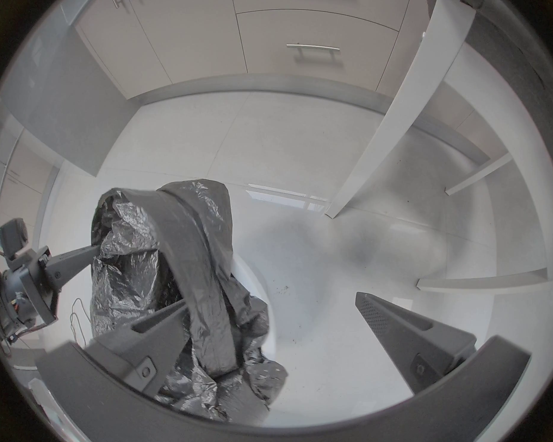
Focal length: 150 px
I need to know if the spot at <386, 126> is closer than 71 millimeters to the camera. No.
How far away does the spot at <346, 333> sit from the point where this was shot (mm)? 303 millimeters.
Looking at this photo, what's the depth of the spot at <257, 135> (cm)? 46.2 centimeters.
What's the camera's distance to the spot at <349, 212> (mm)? 378 millimeters.
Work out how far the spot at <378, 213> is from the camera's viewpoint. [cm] 37.1 centimeters.
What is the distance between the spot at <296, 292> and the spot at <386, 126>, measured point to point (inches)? 13.7 inches.
